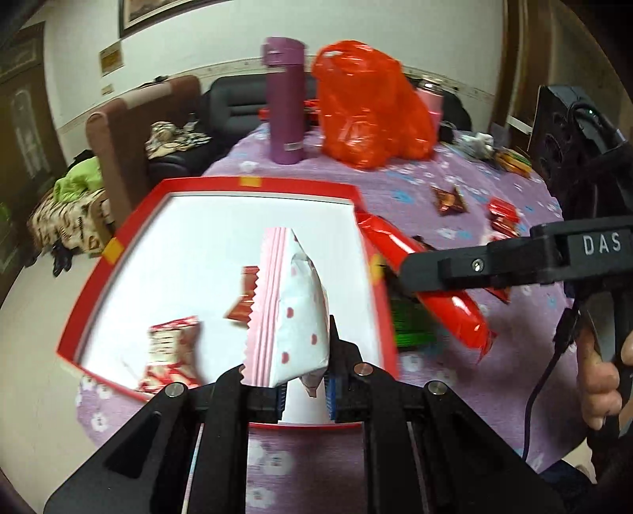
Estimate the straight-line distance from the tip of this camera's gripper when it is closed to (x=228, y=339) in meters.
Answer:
0.071

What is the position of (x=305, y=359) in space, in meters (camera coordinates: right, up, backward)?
(0.000, -0.033, -0.074)

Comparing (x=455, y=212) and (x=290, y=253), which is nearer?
(x=290, y=253)

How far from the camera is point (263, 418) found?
0.210 ft

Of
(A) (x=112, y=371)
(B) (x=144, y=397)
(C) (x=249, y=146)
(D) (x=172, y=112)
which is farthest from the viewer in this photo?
(D) (x=172, y=112)

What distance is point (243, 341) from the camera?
6.58 inches

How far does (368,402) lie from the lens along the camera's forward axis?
6.3 cm

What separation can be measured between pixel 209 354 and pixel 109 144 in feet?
3.968

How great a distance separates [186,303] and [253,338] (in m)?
0.136

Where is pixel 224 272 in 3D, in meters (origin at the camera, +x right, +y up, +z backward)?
(-0.072, -0.012, -0.212)

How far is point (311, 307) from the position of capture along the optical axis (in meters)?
0.079

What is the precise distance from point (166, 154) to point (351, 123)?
3.507ft

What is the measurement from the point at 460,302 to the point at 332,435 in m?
0.111

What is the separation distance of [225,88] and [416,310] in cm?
170.0

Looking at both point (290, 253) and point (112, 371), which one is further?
point (112, 371)

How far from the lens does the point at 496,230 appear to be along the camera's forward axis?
0.261 meters

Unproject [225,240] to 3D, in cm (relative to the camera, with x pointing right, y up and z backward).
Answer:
(-8.1, 1.9, -24.1)

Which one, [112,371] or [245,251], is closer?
[112,371]

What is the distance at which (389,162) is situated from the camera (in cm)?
40.6

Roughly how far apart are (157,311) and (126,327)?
0.112ft

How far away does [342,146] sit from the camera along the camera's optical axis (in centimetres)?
37.9

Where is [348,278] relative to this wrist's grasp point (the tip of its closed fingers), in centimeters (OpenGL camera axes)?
(4.0, 1.8, -8.6)

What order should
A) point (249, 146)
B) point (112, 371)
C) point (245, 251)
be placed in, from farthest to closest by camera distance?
point (249, 146), point (245, 251), point (112, 371)

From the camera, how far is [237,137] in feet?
4.468

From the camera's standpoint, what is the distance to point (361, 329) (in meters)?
0.181

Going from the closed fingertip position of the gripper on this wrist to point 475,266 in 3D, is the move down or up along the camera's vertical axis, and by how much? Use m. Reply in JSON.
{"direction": "up", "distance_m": 0.032}

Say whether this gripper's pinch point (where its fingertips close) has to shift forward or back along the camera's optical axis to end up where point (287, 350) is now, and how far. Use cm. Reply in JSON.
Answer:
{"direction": "back", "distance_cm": 5.6}
